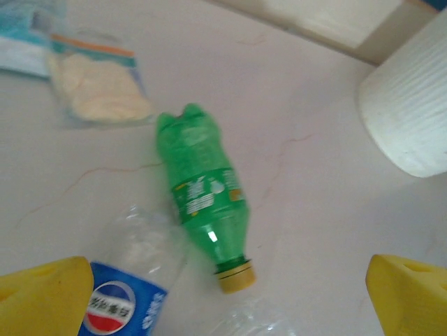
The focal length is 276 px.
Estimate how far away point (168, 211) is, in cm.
25.1
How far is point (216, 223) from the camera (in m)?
0.21
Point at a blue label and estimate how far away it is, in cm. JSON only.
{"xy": [126, 301], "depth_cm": 15.7}
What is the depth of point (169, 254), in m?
0.18
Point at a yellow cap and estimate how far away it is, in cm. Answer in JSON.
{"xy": [236, 277], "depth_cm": 21.1}
